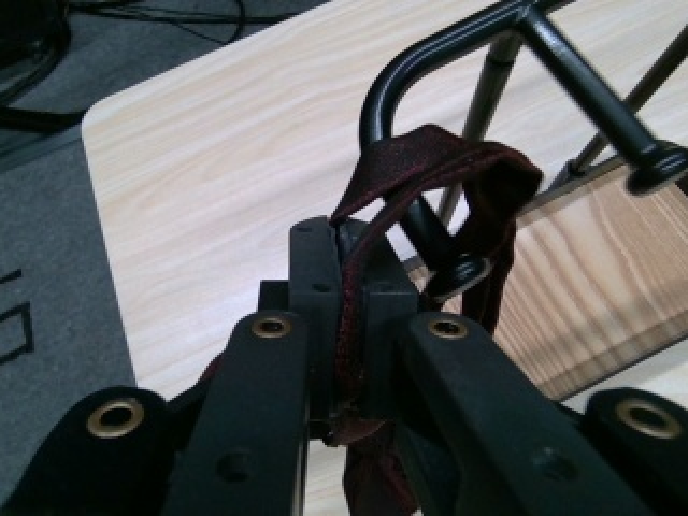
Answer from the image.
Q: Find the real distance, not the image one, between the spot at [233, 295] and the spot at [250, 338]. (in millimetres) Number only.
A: 233
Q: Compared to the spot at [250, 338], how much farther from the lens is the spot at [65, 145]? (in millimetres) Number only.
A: 1080
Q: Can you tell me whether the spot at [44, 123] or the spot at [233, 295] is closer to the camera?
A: spot at [233, 295]
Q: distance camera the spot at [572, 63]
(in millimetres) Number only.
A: 108
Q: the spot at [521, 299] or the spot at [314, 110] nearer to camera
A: spot at [521, 299]
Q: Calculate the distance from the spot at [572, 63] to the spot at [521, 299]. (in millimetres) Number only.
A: 185
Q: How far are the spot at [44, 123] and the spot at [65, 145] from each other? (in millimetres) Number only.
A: 76
